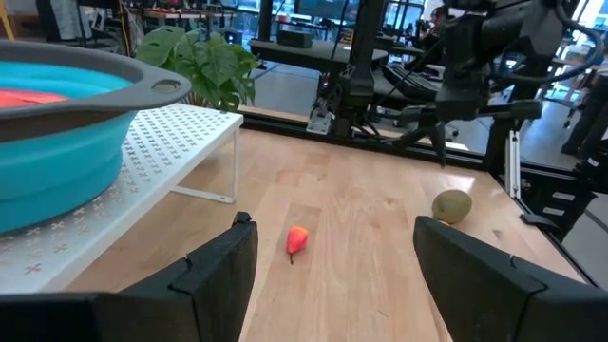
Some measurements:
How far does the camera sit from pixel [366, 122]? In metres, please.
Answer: 0.762
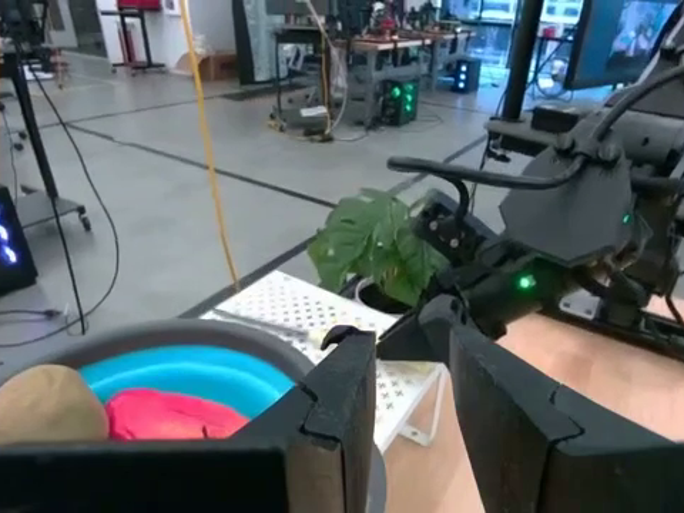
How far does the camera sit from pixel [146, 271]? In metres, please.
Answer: 2.379
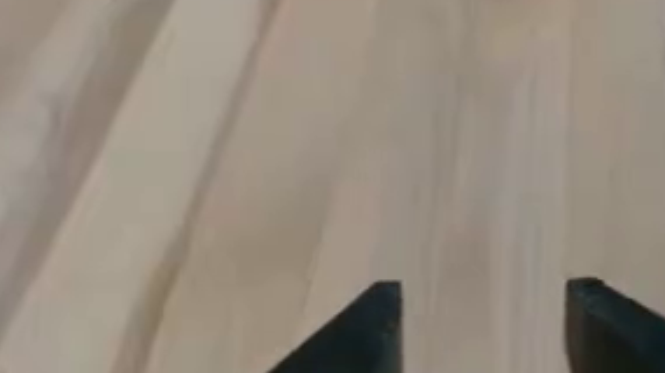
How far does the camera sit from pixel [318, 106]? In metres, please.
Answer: 0.322
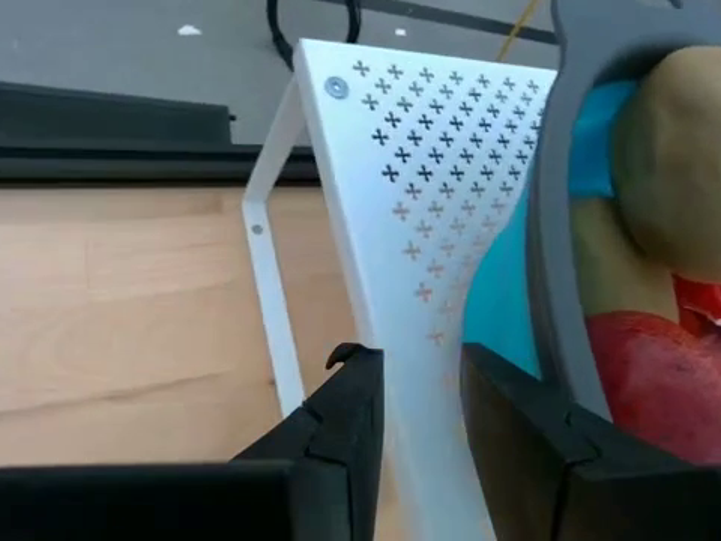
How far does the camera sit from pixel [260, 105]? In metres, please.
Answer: 1.311
